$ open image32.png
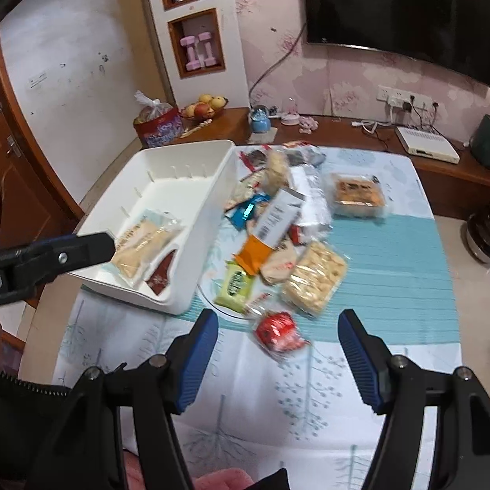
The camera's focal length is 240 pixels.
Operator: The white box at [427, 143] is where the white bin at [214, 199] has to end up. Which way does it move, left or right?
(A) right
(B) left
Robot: (A)
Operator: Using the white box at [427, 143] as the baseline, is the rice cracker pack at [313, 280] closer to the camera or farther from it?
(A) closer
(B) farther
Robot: (A)
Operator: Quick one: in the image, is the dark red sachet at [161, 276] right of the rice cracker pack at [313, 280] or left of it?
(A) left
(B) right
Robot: (A)
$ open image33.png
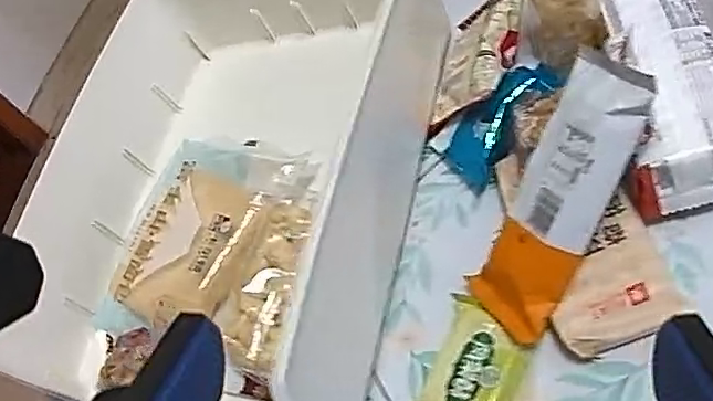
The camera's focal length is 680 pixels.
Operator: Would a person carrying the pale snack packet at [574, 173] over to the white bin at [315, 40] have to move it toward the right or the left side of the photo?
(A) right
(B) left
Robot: (B)
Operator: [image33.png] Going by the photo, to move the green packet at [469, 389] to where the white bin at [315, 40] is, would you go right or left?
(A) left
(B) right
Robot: (A)
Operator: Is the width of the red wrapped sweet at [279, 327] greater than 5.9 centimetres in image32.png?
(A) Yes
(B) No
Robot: (B)
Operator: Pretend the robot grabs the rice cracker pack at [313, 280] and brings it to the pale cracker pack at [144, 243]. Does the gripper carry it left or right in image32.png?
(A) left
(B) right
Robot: (A)
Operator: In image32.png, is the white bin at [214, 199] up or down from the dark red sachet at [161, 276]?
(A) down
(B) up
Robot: (B)
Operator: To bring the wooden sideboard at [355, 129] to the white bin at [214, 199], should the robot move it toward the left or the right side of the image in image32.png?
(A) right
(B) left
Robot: (B)
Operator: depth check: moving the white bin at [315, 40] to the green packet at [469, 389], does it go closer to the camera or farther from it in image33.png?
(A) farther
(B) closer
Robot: (B)
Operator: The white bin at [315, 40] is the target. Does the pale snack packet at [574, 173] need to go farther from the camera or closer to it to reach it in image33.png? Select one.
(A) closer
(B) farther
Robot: (B)
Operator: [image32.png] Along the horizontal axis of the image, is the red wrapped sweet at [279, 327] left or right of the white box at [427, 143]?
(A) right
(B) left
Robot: (B)
